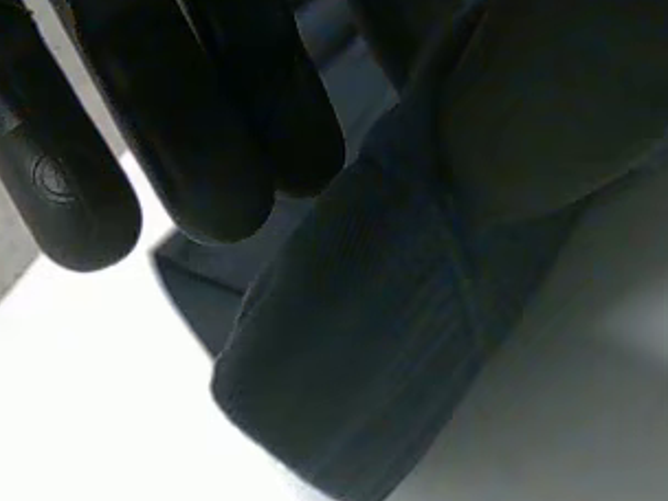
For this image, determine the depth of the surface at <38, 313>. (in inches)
That's 21.7 in.

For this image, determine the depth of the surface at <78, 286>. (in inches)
That's 20.8 in.

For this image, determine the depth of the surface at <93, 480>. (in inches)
That's 14.7 in.

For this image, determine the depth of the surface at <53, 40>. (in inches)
That's 24.5 in.

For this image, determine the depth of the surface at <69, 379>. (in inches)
That's 17.8 in.

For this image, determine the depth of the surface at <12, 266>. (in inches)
That's 25.2 in.

